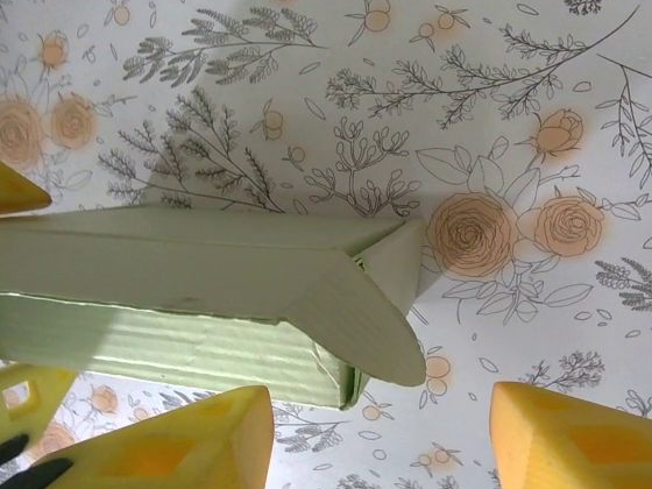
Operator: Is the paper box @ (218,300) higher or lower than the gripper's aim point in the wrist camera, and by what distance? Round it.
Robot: 2 centimetres up.
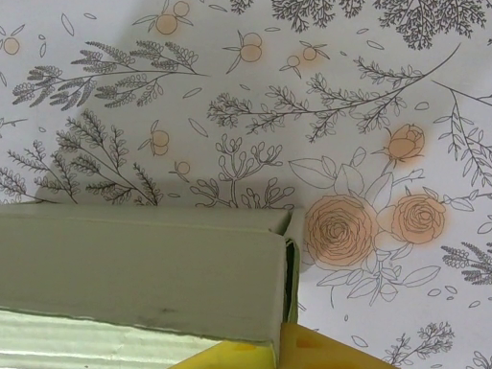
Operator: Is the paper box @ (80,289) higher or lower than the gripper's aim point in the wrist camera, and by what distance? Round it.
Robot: 2 centimetres up.
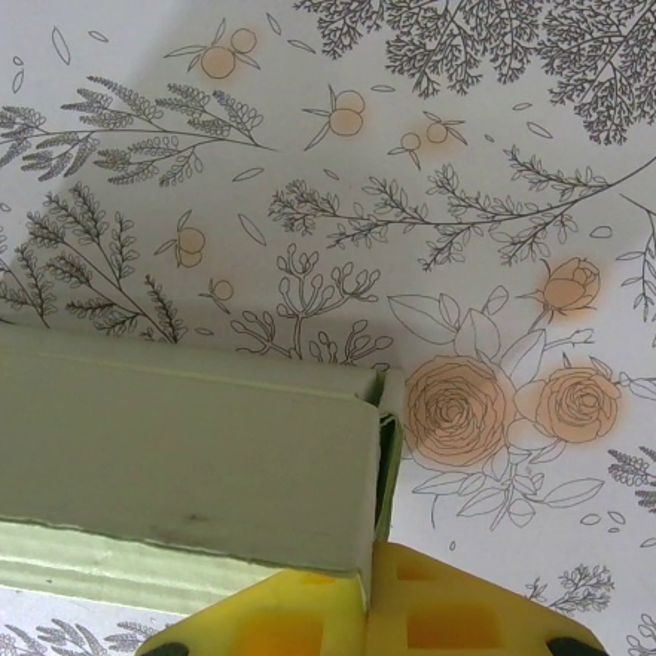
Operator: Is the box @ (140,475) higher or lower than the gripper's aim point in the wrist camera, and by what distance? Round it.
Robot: 2 centimetres up.
